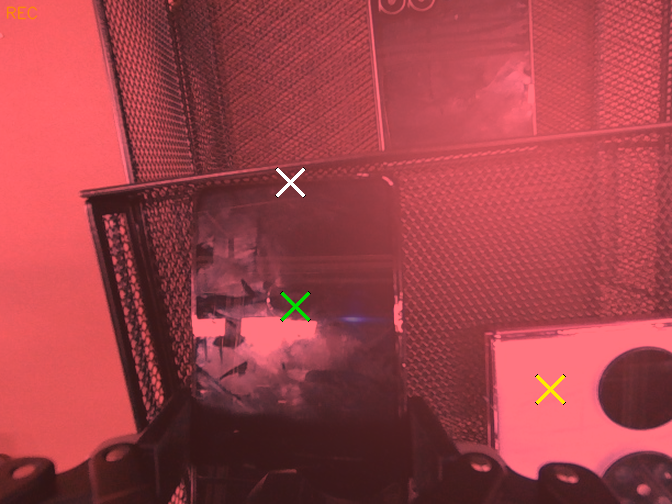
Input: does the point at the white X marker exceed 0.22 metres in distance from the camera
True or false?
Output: false
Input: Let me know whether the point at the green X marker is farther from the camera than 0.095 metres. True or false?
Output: true
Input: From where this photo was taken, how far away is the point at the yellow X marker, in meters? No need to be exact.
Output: It's about 0.15 metres away.
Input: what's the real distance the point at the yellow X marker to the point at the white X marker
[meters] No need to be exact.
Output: ~0.12 metres
